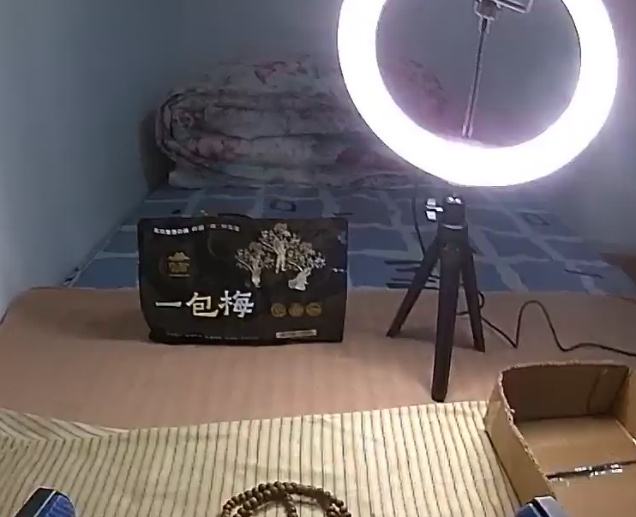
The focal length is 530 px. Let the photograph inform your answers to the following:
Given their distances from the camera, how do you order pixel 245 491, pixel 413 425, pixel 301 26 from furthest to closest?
1. pixel 301 26
2. pixel 413 425
3. pixel 245 491

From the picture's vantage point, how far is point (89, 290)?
69.1 centimetres

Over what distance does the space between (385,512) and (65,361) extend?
395 millimetres

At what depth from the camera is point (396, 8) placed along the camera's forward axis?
448mm

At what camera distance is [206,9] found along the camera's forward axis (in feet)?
4.866

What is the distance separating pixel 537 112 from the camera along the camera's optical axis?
45.1 centimetres

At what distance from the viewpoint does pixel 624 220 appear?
1.853 metres

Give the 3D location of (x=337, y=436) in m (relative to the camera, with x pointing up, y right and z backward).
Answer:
(-0.160, 0.018, -0.457)

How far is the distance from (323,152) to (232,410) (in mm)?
885

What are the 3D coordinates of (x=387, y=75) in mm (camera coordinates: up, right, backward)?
(174, 65, -475)

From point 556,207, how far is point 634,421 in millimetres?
1554

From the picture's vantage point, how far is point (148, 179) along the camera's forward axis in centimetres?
126.1

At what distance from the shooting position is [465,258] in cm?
54.9

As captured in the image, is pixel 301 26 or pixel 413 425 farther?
pixel 301 26

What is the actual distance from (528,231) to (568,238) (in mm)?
93

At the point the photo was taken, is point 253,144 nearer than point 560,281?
No

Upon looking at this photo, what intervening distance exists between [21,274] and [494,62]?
0.656m

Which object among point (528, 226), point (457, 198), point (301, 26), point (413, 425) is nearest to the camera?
point (413, 425)

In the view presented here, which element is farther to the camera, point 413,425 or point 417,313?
point 417,313

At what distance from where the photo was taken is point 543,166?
46.8 centimetres

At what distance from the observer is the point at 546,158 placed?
1.521 feet

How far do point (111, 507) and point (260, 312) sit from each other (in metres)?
0.285

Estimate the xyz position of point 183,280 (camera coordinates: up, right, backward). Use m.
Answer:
(-0.023, -0.151, -0.579)
